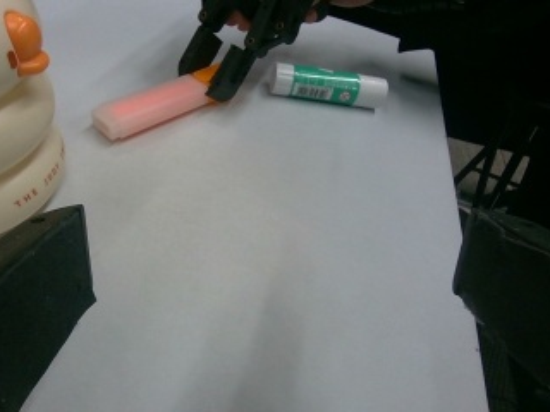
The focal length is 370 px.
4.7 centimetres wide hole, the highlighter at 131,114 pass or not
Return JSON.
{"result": true}
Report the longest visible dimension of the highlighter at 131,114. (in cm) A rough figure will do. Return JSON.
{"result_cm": 8}
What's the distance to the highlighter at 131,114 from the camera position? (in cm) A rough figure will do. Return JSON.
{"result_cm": 24}
